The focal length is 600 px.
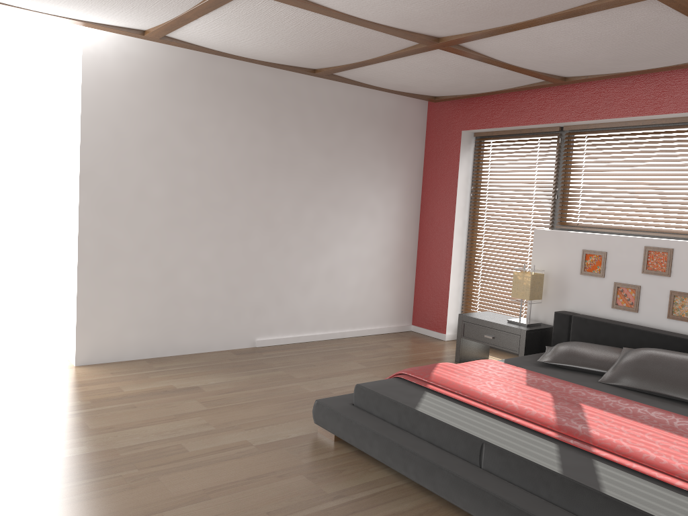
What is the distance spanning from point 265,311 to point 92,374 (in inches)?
62.0

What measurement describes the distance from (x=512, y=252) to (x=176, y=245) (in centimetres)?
306

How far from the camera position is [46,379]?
405cm

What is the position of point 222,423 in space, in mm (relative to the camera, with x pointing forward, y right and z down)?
(3454, -707, 960)

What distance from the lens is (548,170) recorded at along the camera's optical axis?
17.4ft

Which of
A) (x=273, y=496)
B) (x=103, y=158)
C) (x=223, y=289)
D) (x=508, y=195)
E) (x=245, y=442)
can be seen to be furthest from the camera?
(x=508, y=195)

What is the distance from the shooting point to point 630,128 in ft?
15.5

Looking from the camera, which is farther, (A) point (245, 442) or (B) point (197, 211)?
(B) point (197, 211)

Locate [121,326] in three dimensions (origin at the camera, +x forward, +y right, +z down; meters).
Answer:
(4.56, -1.71, 0.53)

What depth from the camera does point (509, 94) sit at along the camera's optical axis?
17.7 ft

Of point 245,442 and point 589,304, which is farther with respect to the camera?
point 589,304

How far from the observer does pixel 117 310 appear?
4531mm

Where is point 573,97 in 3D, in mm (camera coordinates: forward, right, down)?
(4900, 1887, -1318)

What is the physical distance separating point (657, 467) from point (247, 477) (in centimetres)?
177

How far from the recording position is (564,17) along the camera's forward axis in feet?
10.4

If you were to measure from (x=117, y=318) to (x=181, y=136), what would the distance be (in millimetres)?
1496

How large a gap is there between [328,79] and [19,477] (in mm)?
4035

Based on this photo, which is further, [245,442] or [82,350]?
[82,350]

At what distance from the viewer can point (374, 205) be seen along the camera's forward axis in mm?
5942

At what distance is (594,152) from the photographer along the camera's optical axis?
4961mm

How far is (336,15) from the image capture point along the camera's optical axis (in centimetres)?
336

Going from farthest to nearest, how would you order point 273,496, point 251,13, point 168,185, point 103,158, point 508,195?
1. point 508,195
2. point 168,185
3. point 103,158
4. point 251,13
5. point 273,496

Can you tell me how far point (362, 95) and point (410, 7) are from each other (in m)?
2.70
